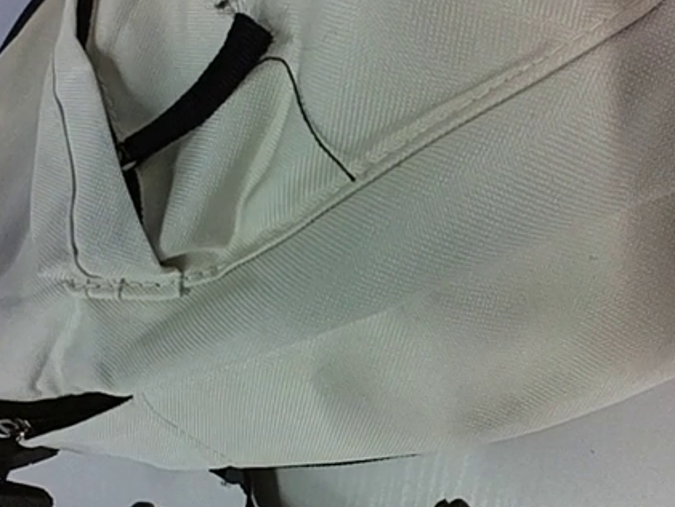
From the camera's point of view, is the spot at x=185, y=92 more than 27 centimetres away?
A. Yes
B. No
B
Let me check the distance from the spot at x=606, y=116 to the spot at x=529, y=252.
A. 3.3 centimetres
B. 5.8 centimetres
A
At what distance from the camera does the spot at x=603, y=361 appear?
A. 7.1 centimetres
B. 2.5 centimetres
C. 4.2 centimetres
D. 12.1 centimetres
D
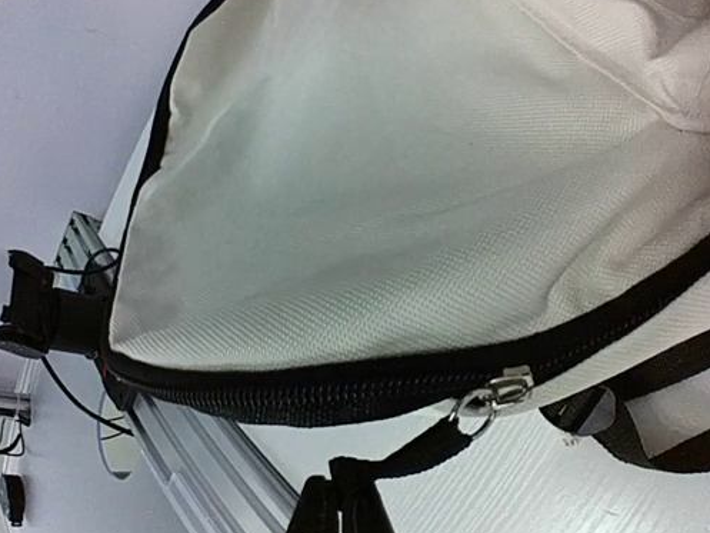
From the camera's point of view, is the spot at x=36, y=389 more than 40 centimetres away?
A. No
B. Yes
B
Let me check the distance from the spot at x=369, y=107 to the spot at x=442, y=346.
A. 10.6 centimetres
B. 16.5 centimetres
A
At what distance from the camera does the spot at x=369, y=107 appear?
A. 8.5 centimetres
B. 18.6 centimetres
B
